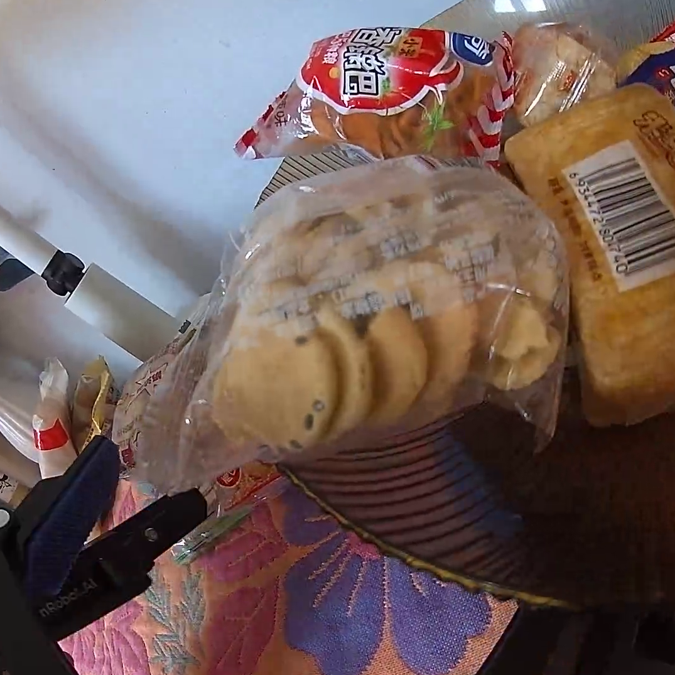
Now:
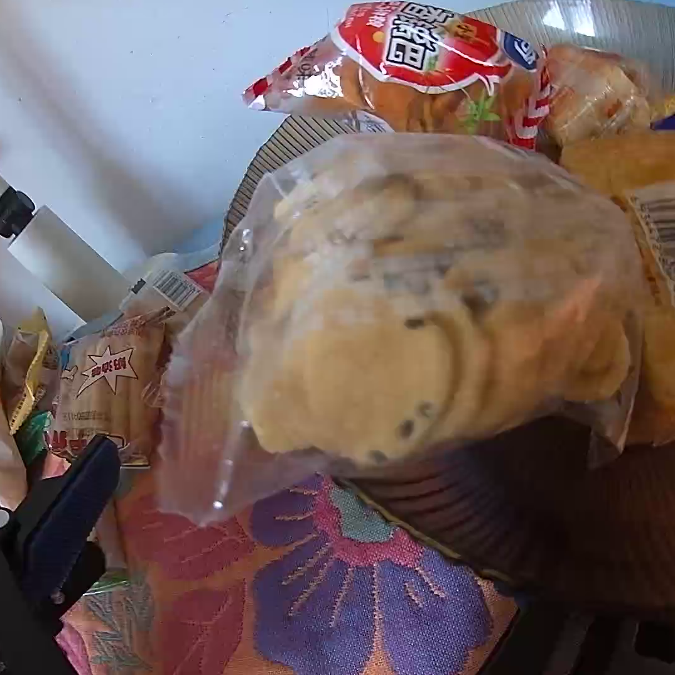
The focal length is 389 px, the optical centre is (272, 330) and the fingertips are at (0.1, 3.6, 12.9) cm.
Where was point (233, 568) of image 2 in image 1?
[269, 567]
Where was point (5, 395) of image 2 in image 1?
[74, 433]
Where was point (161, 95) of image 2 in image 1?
[181, 148]
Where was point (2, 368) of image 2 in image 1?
[69, 410]
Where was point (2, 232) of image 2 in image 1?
[57, 290]
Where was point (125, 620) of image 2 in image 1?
[180, 621]
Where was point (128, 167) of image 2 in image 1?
[164, 219]
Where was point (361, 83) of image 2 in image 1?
[330, 119]
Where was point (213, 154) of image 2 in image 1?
[241, 194]
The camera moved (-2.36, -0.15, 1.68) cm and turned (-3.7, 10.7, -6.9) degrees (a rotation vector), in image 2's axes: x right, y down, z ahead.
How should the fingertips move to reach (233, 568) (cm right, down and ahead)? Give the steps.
In image 1: (269, 567)
Lens distortion: noticeable, but triangulation still works here
Corrected for the turn = (269, 567) rotated by (3.7, -10.7, 6.9) degrees = (170, 533)
Parallax in x = 170 - 233 = -63 px
Pixels from centre = 170 - 272 = -102 px
Depth = (focal length * move right - pixels from centre * move ahead) / parallax = (389 * (-2.36) - (-102) * 1.68) / (-63) = (-918.04 - (-171.36)) / (-63) = -746.68 / (-63) = 11.9 cm
Right of the camera: about -1.4 cm
Down from the camera: about 8.4 cm
Offset = (right, down, depth) - fingertips = (-1.4, 8.4, 11.9) - (0.1, 3.6, 12.9) = (-1.5, 4.8, -1.0) cm
Between the fingers? no
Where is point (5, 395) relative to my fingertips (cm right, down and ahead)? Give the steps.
In image 1: (74, 433)
Lens distortion: too large to triangulate
Estimated depth: about 19.4 cm
Right of the camera: about -16.3 cm
Down from the camera: about 4.0 cm
Offset = (right, down, depth) - fingertips = (-16.3, 4.0, 19.4) - (0.1, 3.6, 12.9) = (-16.4, 0.4, 6.5) cm
Between the fingers? no
